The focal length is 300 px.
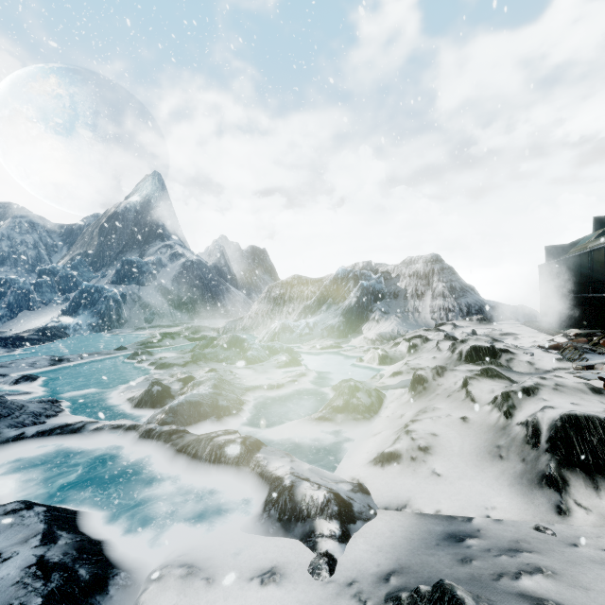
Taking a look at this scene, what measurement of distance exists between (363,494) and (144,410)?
6.07 metres

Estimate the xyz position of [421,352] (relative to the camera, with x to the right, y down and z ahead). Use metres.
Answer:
(4.23, 1.77, 10.78)

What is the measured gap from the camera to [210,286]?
48906mm

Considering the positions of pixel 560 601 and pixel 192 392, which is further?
pixel 192 392

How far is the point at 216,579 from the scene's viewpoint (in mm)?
2789

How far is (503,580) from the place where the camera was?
2.02 m

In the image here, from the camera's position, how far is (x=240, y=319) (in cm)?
2806

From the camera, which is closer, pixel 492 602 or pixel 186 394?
pixel 492 602

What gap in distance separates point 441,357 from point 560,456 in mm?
5963

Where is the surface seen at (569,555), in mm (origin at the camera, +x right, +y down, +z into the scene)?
(2076, 1966, 2352)

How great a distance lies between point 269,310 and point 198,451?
22.8 m

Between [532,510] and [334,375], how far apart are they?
26.9 ft

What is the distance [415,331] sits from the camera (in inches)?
577

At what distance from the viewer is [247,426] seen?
6578 millimetres

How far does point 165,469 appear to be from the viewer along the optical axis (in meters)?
4.98

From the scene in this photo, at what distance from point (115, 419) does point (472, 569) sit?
8.17 metres

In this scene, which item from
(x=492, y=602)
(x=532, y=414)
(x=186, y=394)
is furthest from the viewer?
(x=186, y=394)

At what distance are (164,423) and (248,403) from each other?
2.17 meters

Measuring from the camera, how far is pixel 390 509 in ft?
11.5

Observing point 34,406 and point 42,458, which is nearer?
point 42,458

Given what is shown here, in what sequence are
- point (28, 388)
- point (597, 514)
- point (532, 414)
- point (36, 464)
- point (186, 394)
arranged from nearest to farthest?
point (597, 514) → point (532, 414) → point (36, 464) → point (186, 394) → point (28, 388)

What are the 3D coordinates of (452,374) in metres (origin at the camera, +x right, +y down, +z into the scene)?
(3.21, 1.55, 6.48)

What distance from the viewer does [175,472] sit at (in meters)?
4.85
